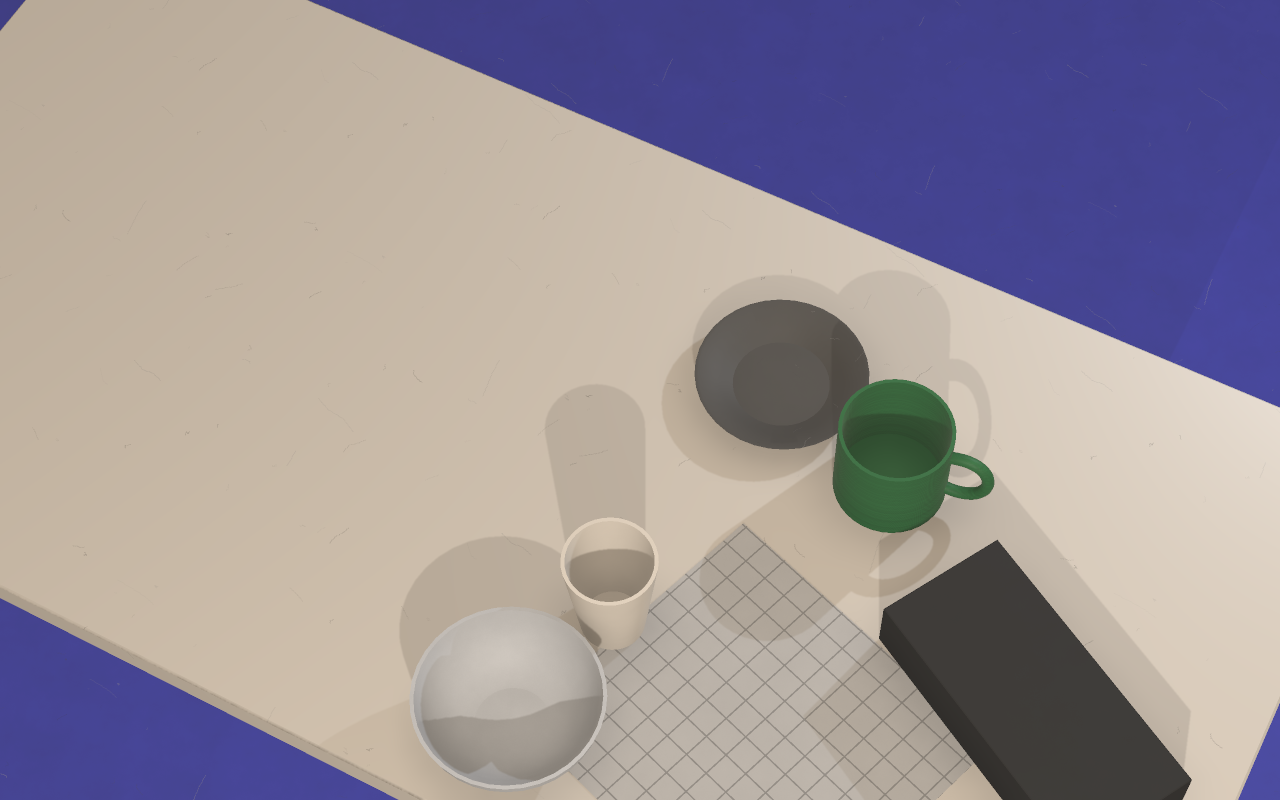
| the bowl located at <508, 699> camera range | 1.92 m |
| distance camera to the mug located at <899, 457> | 2.03 m |
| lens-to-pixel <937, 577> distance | 1.91 m |
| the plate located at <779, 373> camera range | 2.07 m |
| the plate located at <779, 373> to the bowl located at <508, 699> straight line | 0.36 m |
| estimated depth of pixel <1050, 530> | 1.99 m |
